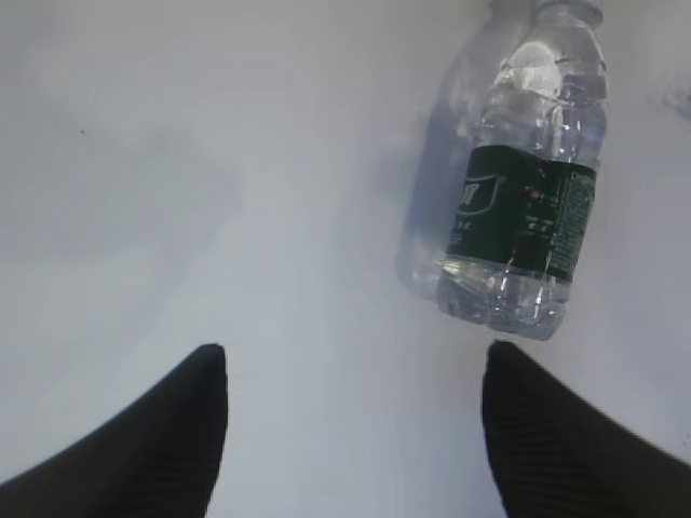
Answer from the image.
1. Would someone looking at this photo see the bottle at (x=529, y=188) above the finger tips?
yes
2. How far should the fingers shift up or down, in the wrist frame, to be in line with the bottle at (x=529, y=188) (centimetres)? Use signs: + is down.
-1.0
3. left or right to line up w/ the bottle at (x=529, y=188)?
right
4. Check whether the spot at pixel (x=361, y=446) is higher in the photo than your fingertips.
no
